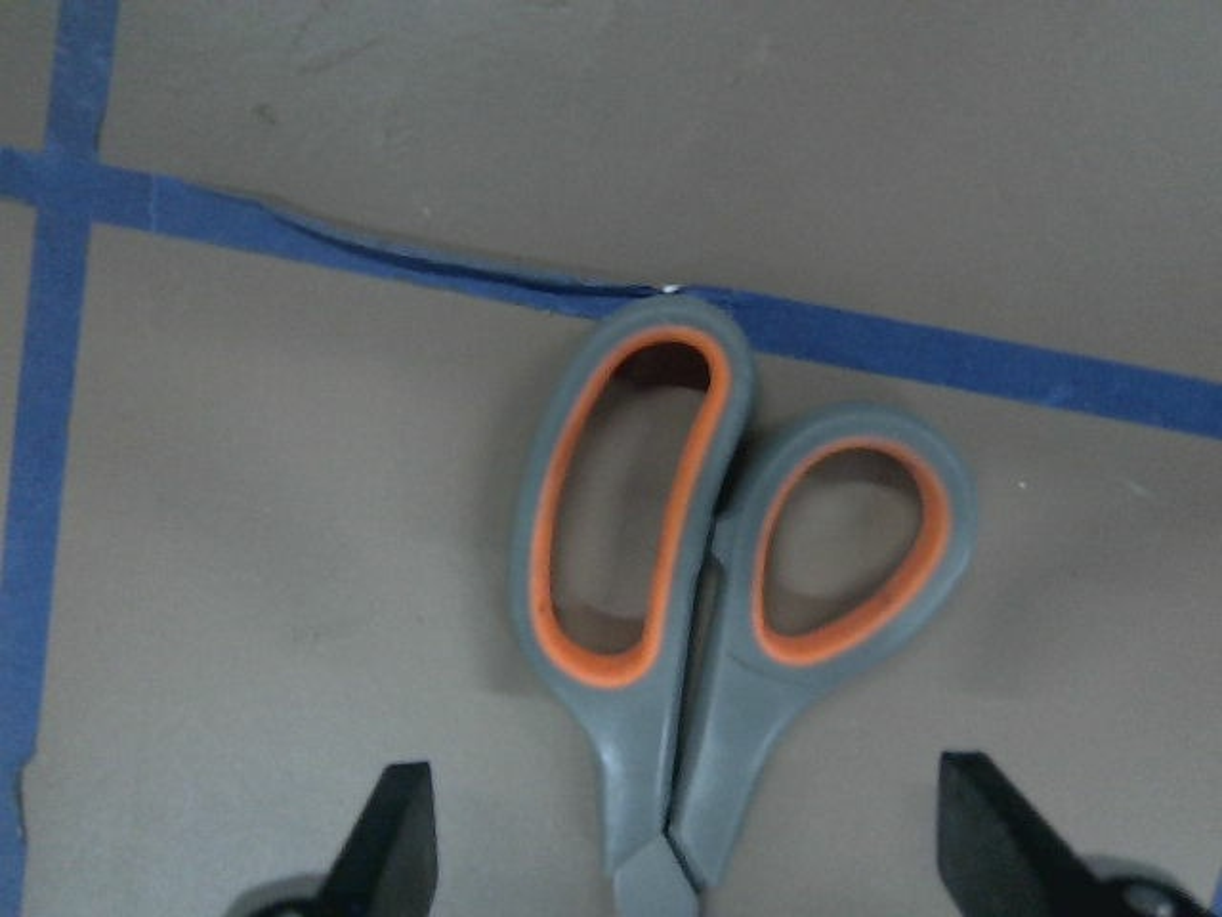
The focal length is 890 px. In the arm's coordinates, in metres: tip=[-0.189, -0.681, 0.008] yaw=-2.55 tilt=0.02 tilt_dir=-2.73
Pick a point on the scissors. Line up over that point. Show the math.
Scissors: pixel (673, 812)
Going straight down, the gripper lands at: (680, 779)
Offset right in the picture ≈ -0.001 m
Offset up in the picture ≈ -0.007 m
Picture right, in the arm's axes = (cos(yaw), sin(yaw)) = (cos(-2.55), sin(-2.55)) = (-0.830, -0.558)
Picture up, in the arm's axes = (-sin(yaw), cos(yaw)) = (0.558, -0.830)
Move = offset right × picture right + offset up × picture up = -0.001 × (-0.830, -0.558) + (-0.007) × (0.558, -0.830) = (-0.003, 0.006) m
Goal = tip + move = (-0.189, -0.681) + (-0.003, 0.006) = (-0.192, -0.675) m
Distance to move = √((-0.003)² + 0.006²) = 0.007 m
Lined up already (within 0.02 m)? 0.007 < 0.02, so yes
